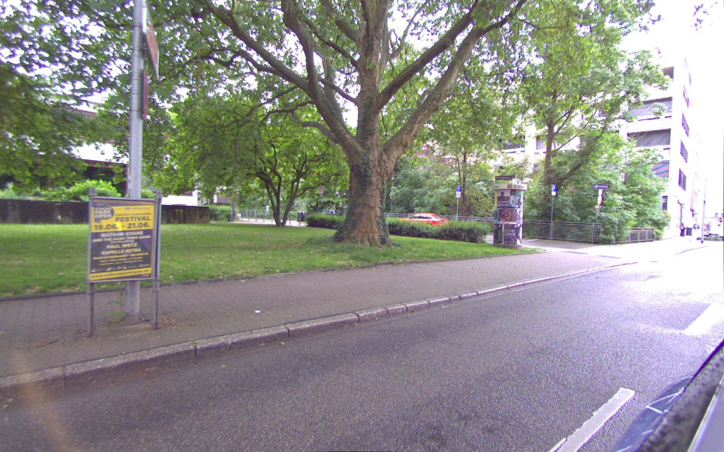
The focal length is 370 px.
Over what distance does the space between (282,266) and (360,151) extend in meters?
4.81

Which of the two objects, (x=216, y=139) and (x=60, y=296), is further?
(x=216, y=139)

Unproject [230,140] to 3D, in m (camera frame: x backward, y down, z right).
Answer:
(-17.96, -3.74, -6.05)

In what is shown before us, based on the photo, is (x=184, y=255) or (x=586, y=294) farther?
(x=184, y=255)

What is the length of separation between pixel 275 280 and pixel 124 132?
32.9ft

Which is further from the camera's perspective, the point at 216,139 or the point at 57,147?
the point at 216,139

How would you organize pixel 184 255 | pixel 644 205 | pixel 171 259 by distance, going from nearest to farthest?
pixel 171 259, pixel 184 255, pixel 644 205

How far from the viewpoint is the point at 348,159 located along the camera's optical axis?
1362cm

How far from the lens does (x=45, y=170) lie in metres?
13.9

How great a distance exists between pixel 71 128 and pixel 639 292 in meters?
16.0

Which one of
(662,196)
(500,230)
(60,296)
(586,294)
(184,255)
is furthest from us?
(662,196)

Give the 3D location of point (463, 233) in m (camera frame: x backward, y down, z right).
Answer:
(-21.46, 0.66, 6.07)

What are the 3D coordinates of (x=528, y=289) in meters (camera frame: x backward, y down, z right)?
(-8.32, 1.45, 3.82)

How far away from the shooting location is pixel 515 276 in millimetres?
9436

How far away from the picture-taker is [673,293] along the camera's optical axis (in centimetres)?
807

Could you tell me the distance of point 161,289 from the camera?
640cm

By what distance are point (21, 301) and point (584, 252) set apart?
18.6m

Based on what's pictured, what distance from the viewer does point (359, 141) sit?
12.3 m

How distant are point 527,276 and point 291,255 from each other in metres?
6.21

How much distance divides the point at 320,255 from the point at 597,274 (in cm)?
785

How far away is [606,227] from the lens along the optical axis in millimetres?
22348

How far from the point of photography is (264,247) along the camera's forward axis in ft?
38.4

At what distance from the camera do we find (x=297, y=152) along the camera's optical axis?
28.5 meters
